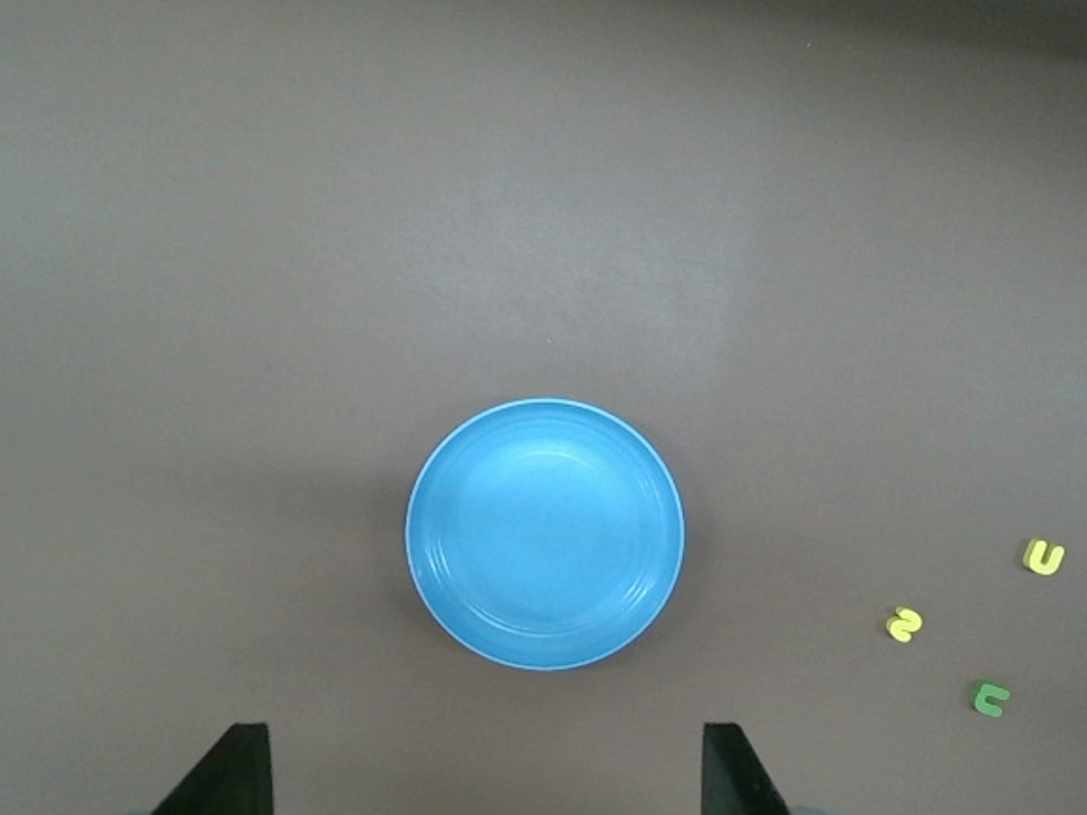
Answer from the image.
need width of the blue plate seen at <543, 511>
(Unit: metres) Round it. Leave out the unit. 0.20
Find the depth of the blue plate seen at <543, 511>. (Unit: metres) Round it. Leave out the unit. 0.54
